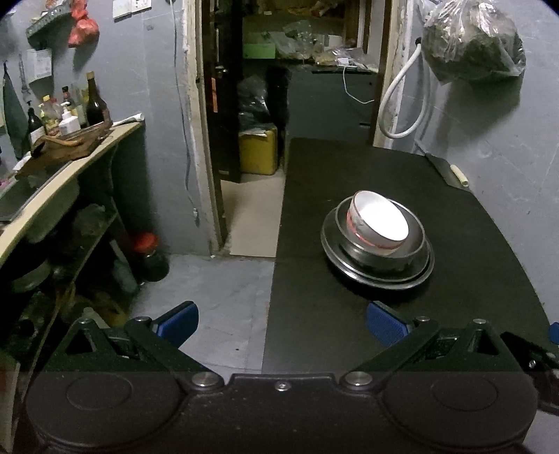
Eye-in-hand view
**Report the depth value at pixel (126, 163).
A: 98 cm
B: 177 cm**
A: 98 cm

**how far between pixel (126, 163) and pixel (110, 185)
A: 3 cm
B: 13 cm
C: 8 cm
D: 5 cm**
B: 13 cm

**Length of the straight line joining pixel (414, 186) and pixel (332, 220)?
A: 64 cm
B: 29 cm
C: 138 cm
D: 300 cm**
B: 29 cm

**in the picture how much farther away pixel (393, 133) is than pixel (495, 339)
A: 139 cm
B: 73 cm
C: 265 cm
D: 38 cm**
B: 73 cm

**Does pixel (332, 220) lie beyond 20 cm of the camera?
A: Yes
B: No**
A: Yes

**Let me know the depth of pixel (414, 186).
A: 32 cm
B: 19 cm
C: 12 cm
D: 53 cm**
D: 53 cm

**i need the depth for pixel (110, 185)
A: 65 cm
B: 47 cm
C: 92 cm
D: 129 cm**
C: 92 cm

